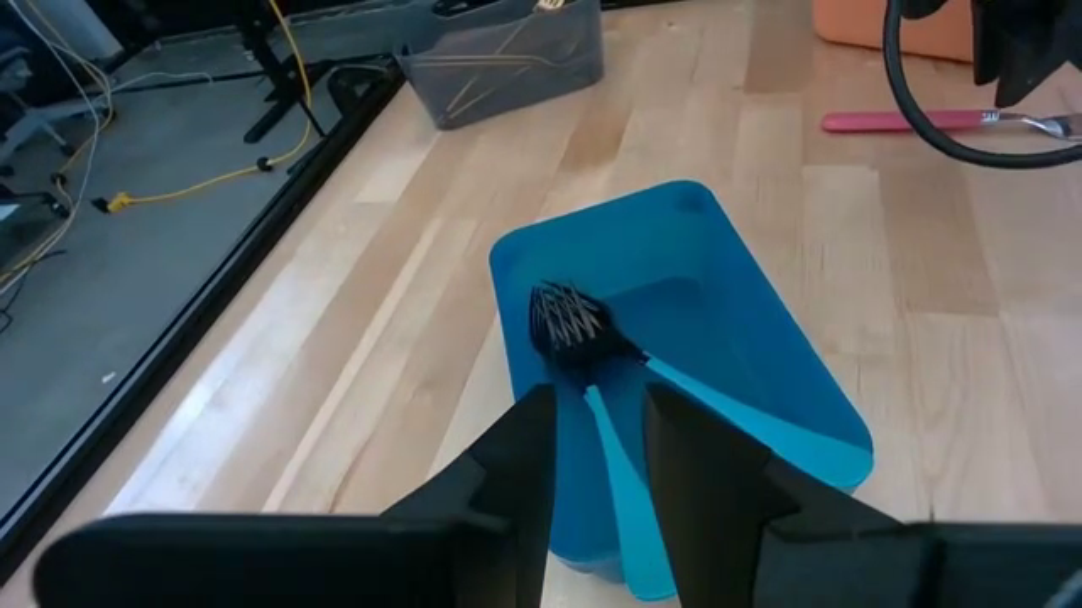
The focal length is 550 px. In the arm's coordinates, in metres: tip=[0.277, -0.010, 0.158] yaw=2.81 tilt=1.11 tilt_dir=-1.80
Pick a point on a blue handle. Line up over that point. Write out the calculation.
Blue handle: at (639, 546)
Spot straight below the gripper: below the image
Offset right in the image ≈ 0.001 m
Offset up in the image ≈ 0.010 m
Image right, in the arm's axes = (cos(yaw), sin(yaw)) = (cos(2.81), sin(2.81)) = (-0.946, 0.326)
Image up, in the arm's axes = (-sin(yaw), cos(yaw)) = (-0.326, -0.946)
Move = offset right × image right + offset up × image up = 0.001 × (-0.946, 0.326) + 0.010 × (-0.326, -0.946) = (-0.004, -0.009) m
Target = tip + move = (0.277, -0.010) + (-0.004, -0.009) = (0.273, -0.019) m
Distance to move = √((-0.004)² + (-0.009)²) = 0.010 m
Lined up before the move (within 0.02 m)? 0.010 < 0.02, so yes
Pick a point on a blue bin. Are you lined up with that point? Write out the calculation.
Blue bin: at (648, 250)
Spot straight below the gripper: below the image
Offset right in the image ≈ 0.025 m
Offset up in the image ≈ 0.193 m
Image right, in the arm's axes = (cos(yaw), sin(yaw)) = (cos(2.81), sin(2.81)) = (-0.946, 0.326)
Image up, in the arm's axes = (-sin(yaw), cos(yaw)) = (-0.326, -0.946)
Move = offset right × image right + offset up × image up = 0.025 × (-0.946, 0.326) + 0.193 × (-0.326, -0.946) = (-0.087, -0.174) m
Target = tip + move = (0.277, -0.010) + (-0.087, -0.174) = (0.190, -0.184) m
Distance to move = √((-0.087)² + (-0.174)²) = 0.195 m
Lined up (within 0.02 m)? 0.195 ≥ 0.02, so no
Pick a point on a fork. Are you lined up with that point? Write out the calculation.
Fork: at (983, 117)
Spot straight below the gripper: below the image
Offset right in the image ≈ 0.265 m
Offset up in the image ≈ 0.290 m
Image right, in the arm's axes = (cos(yaw), sin(yaw)) = (cos(2.81), sin(2.81)) = (-0.946, 0.326)
Image up, in the arm's axes = (-sin(yaw), cos(yaw)) = (-0.326, -0.946)
Move = offset right × image right + offset up × image up = 0.265 × (-0.946, 0.326) + 0.290 × (-0.326, -0.946) = (-0.345, -0.188) m
Target = tip + move = (0.277, -0.010) + (-0.345, -0.188) = (-0.068, -0.198) m
Distance to move = √((-0.345)² + (-0.188)²) = 0.393 m
Lined up (within 0.02 m)? 0.393 ≥ 0.02, so no
